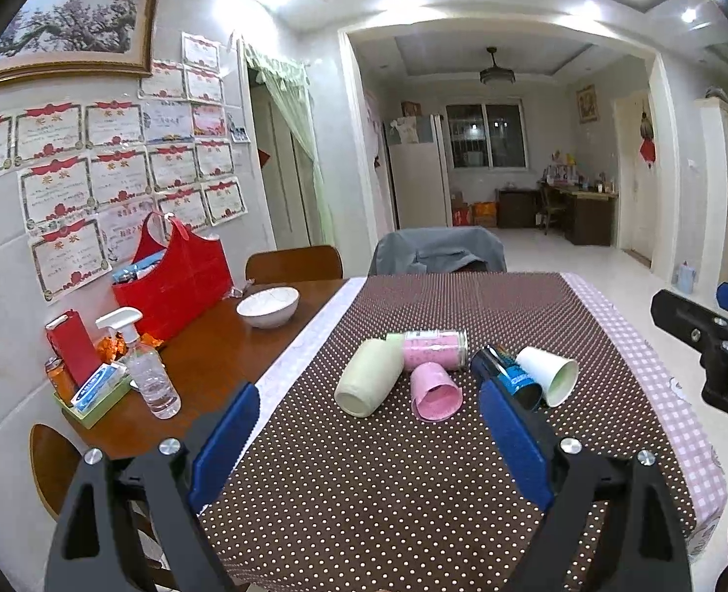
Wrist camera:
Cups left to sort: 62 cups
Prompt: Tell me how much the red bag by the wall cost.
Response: I can't tell what the red bag cost from a photo.

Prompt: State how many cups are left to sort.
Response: There are 62 cups left to sort.

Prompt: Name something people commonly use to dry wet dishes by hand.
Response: A dish towel.

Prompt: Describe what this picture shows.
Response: Robot arms reach toward a polka-dot-covered table with several cups lying on it, in a home with certificates on the wall and another room visible through an archway.

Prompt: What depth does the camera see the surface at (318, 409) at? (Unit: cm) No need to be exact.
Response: 44 cm

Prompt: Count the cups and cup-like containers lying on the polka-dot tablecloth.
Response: There are five of them on the polka-dot tablecloth.

